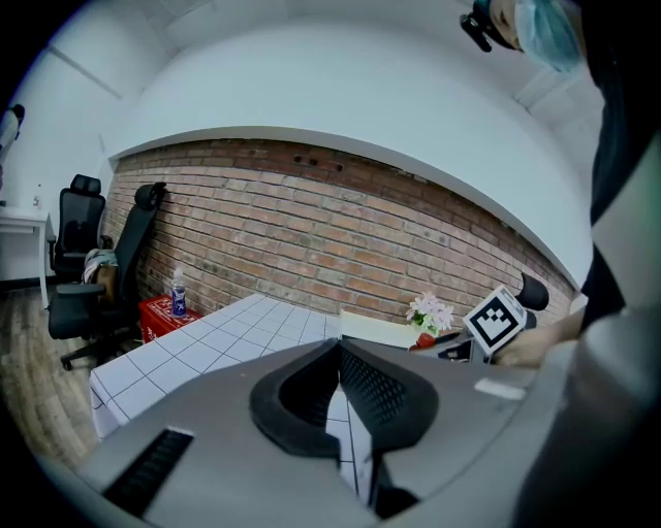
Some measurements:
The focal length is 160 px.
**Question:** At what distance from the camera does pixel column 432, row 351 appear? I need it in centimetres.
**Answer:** 20.7

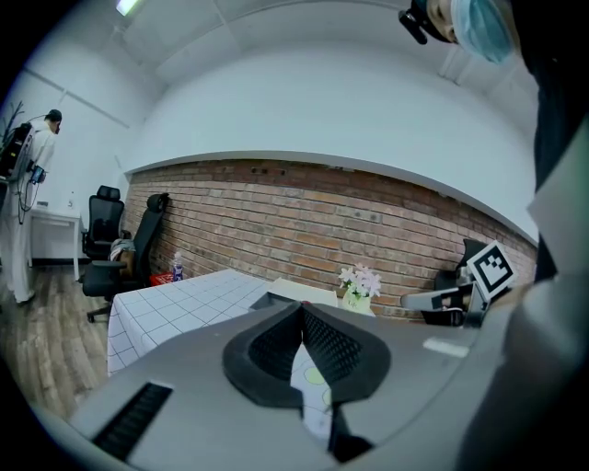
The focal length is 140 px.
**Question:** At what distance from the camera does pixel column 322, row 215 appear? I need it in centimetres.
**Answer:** 71.0

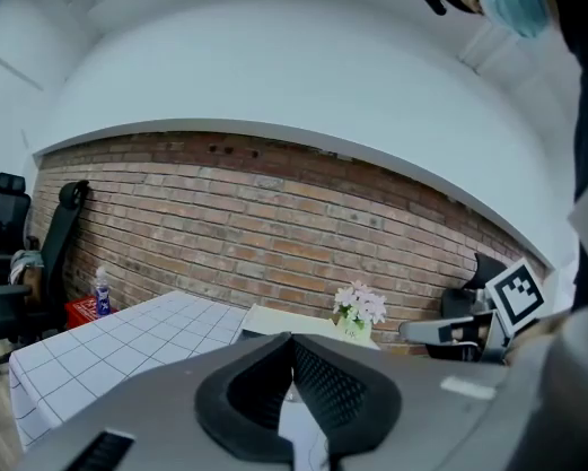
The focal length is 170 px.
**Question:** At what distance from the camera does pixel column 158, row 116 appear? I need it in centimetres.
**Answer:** 52.5

